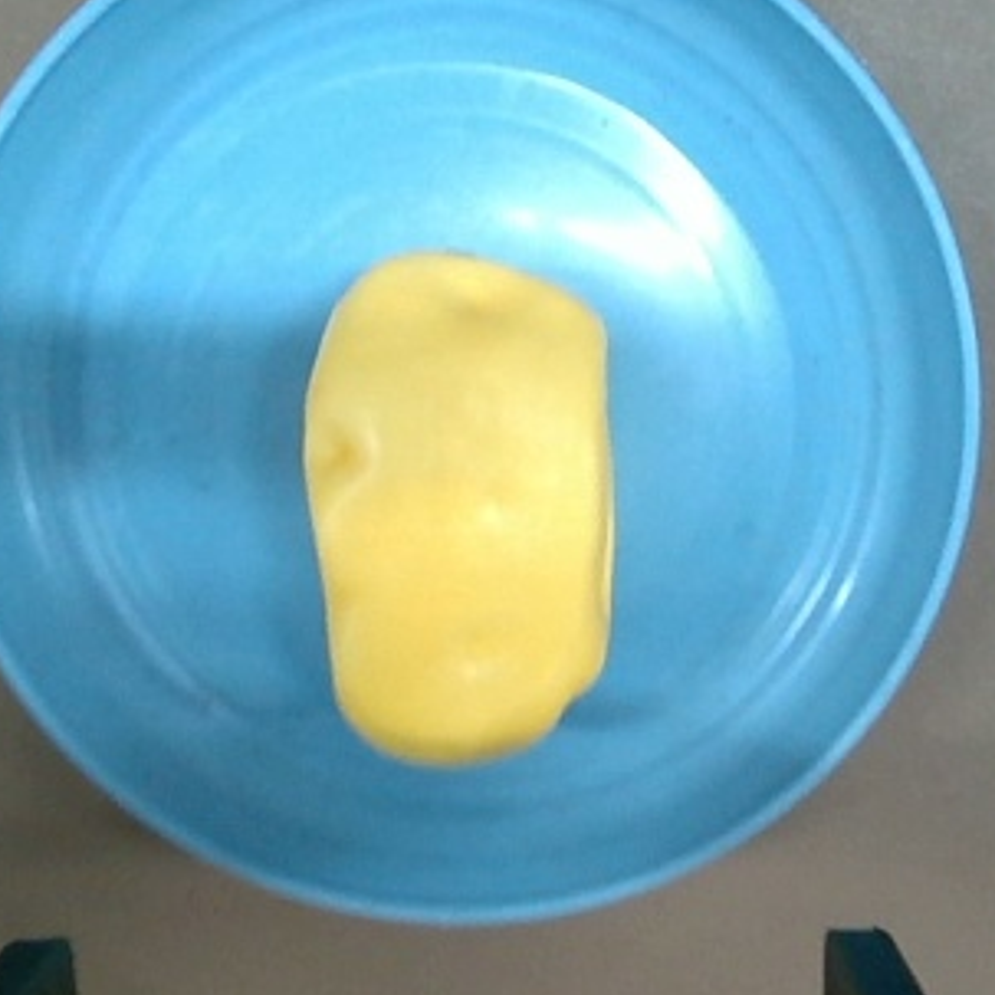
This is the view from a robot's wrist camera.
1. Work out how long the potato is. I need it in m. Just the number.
0.088
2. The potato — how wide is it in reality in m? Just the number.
0.051
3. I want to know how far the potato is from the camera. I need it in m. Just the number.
0.209
